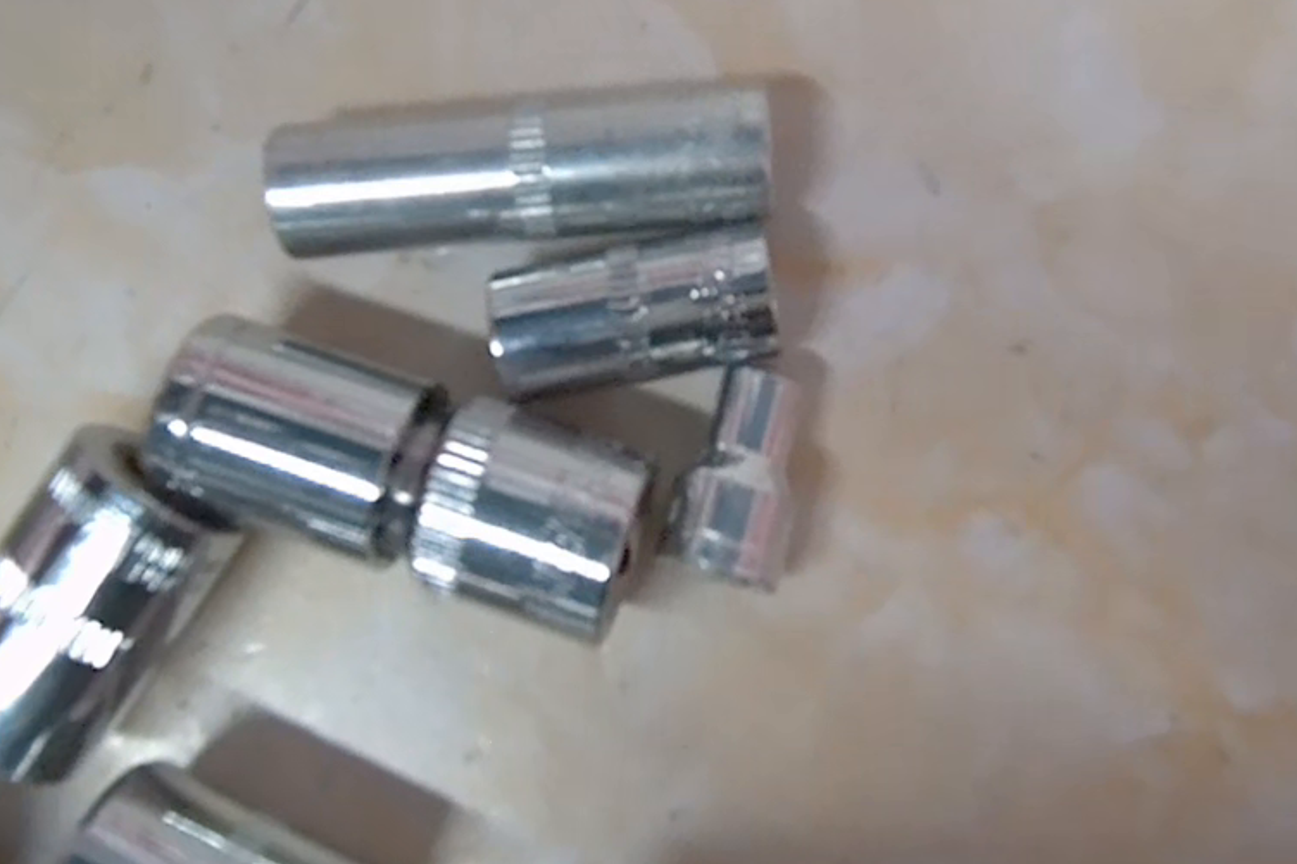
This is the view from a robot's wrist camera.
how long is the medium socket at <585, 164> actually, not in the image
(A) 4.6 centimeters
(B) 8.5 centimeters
A
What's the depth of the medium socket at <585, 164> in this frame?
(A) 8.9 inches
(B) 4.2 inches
B
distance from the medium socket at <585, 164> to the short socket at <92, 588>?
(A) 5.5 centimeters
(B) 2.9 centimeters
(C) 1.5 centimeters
A
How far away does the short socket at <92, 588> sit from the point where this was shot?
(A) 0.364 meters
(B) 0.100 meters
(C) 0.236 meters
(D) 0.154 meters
B
